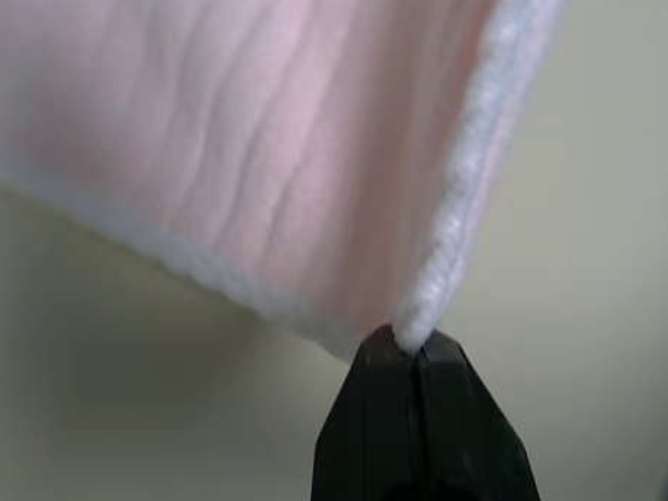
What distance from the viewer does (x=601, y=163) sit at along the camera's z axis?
20.5cm

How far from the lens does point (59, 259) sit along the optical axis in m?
0.18

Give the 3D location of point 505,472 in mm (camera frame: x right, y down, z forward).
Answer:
(22, 29, 73)

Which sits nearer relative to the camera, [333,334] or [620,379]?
[333,334]

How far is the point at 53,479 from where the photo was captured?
0.611ft

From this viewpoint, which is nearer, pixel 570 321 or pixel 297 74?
pixel 297 74

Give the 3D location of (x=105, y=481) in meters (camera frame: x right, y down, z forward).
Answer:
(-0.076, 0.077, 0.189)

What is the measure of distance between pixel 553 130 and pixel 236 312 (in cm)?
12.5

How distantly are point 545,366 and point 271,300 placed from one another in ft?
0.37

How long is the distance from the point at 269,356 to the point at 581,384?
0.12 m

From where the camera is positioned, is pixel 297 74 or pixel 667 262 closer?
pixel 297 74

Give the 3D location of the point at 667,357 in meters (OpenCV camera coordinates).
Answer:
(0.132, 0.043, 0.222)

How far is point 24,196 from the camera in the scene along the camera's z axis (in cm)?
17.4

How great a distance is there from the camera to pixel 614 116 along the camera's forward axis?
0.20 m

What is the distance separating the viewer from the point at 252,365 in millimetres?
193

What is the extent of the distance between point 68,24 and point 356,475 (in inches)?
5.90

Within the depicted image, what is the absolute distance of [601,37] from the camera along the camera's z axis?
19.9 cm

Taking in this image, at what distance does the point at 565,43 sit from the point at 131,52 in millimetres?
139

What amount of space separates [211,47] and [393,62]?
1.93 inches

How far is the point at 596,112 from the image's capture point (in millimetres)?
202

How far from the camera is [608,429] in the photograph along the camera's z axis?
222mm
